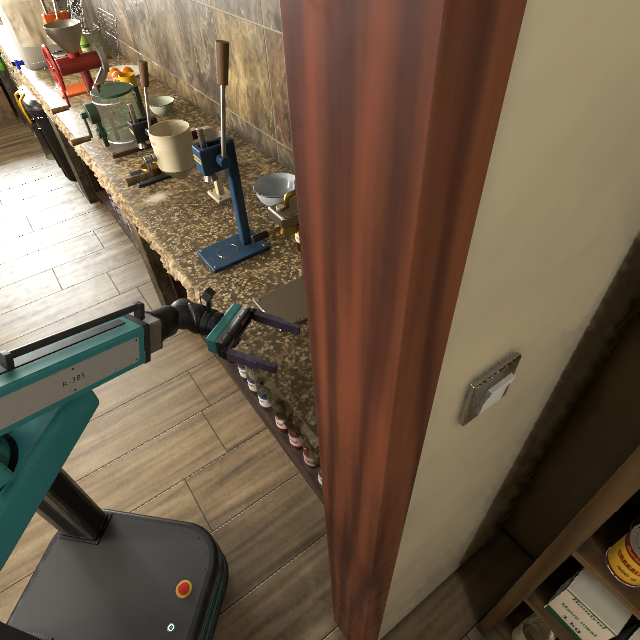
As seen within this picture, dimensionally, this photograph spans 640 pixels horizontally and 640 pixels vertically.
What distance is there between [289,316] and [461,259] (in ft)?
3.01

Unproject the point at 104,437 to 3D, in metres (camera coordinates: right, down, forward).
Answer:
(-0.958, 0.522, 2.044)

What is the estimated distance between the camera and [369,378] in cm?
43.9

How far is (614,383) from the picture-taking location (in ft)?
3.37

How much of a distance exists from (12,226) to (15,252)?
13.97 inches

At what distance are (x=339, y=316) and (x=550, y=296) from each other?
0.28 metres

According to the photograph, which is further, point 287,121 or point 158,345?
point 287,121

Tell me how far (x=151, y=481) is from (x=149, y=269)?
1030mm

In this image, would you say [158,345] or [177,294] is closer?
[158,345]

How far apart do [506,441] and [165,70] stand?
255.6 centimetres

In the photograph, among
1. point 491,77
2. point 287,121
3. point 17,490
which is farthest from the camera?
point 287,121

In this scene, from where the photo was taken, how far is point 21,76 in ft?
9.66

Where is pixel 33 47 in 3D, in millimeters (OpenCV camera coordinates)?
(-1726, -1641, 2770)

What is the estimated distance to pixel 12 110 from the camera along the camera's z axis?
460.2cm

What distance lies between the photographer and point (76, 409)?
2.929 feet

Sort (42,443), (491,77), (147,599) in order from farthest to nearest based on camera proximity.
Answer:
(147,599) → (42,443) → (491,77)

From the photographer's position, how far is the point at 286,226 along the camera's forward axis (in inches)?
41.73

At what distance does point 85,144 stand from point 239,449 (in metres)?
1.53

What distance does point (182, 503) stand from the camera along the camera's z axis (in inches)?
71.64

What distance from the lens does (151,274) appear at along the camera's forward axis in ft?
7.70

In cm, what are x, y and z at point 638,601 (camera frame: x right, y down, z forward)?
(57.1, 50.4, 82.4)

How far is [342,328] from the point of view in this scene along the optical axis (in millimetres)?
439

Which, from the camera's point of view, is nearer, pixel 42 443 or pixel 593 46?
pixel 593 46
